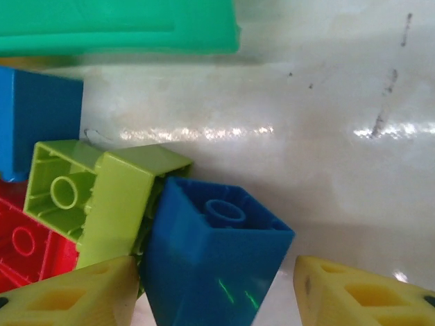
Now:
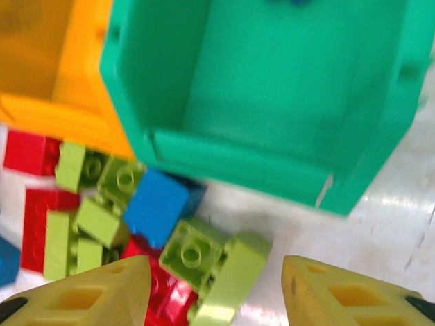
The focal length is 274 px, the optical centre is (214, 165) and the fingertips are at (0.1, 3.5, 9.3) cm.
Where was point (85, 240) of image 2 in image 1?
out of view
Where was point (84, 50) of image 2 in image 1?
out of view
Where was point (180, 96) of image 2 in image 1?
out of view
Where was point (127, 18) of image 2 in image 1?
out of view
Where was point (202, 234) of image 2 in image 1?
[70, 158]
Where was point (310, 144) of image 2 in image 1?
out of view
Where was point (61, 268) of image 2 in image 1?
out of view
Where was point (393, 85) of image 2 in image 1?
out of view
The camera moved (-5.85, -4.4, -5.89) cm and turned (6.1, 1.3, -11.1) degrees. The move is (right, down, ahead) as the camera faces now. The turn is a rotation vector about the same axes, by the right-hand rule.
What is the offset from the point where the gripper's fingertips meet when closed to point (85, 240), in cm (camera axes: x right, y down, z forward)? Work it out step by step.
In image 1: out of view, so can't triangulate
Estimated depth ≈ 18.2 cm
Right of the camera = (x - centre x) * depth / focal length = (85 - 214) * 18.2 / 274 = -8.6 cm
Down from the camera = (y - centre y) * depth / focal length = (240 - 165) * 18.2 / 274 = 5.0 cm
Offset = (right, down, depth) - fingertips = (-8.6, 5.0, 18.2) - (0.1, 3.5, 9.3) = (-8.7, 1.5, 8.9) cm
Would closing now pinch that exact spot? no
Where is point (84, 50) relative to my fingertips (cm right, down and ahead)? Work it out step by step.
In image 1: out of view, so can't triangulate
Estimated depth ≈ 21.5 cm
Right of the camera ≈ -10.3 cm
Down from the camera ≈ -9.2 cm
Offset = (right, down, depth) - fingertips = (-10.3, -9.2, 21.5) - (0.1, 3.5, 9.3) = (-10.4, -12.7, 12.2) cm
Would closing now pinch that exact spot? no
